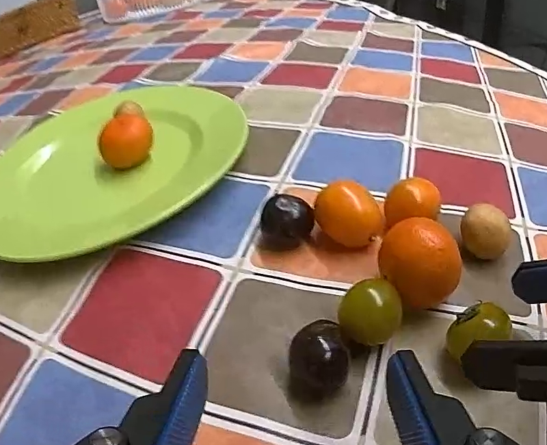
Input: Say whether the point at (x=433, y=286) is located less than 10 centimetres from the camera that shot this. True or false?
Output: false
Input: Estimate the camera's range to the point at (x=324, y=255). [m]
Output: 0.214 metres
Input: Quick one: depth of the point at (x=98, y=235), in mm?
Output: 217 millimetres
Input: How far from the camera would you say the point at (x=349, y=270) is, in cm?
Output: 20.5 centimetres
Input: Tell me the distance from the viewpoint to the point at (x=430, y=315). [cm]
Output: 18.0 centimetres
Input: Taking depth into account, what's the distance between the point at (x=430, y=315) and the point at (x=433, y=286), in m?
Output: 0.024 metres
